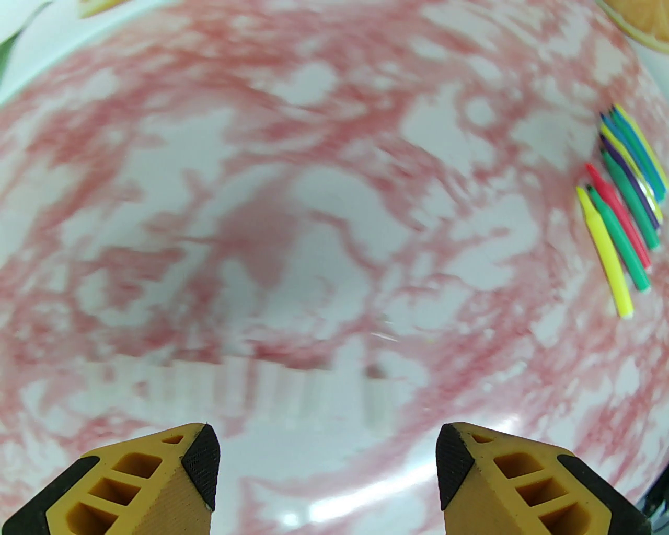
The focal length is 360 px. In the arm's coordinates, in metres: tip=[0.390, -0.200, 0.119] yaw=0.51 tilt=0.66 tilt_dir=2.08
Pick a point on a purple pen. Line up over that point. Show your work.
Purple pen: pixel (609, 147)
Where the gripper would land: (306, 382)
Gap right in the image ≈ 0.289 m
Gap up in the image ≈ 0.188 m
Image right, in the arm's axes = (cos(yaw), sin(yaw)) = (cos(0.51), sin(0.51)) = (0.873, 0.488)
Image up, in the arm's axes = (-sin(yaw), cos(yaw)) = (-0.488, 0.873)
Move = gap right * image right + gap up * image up = 0.289 * (0.873, 0.488) + 0.188 * (-0.488, 0.873) = (0.161, 0.305) m
New position = tip + move = (0.390, -0.200) + (0.161, 0.305) = (0.551, 0.105) m
Length of the move = sqrt(0.161^2 + 0.305^2) = 0.345 m
Lined up to begin with (within 0.02 m)? 0.345 >= 0.02, so no
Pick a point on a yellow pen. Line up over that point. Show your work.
Yellow pen: pixel (604, 247)
Where the gripper would land: (306, 382)
Gap right in the image ≈ 0.242 m
Gap up in the image ≈ 0.085 m
Image right, in the arm's axes = (cos(yaw), sin(yaw)) = (cos(0.51), sin(0.51)) = (0.873, 0.488)
Image up, in the arm's axes = (-sin(yaw), cos(yaw)) = (-0.488, 0.873)
Move = gap right * image right + gap up * image up = 0.242 * (0.873, 0.488) + 0.085 * (-0.488, 0.873) = (0.170, 0.192) m
New position = tip + move = (0.390, -0.200) + (0.170, 0.192) = (0.560, -0.008) m
Length of the move = sqrt(0.170^2 + 0.192^2) = 0.256 m
Lined up to begin with (within 0.02 m)? 0.256 >= 0.02, so no
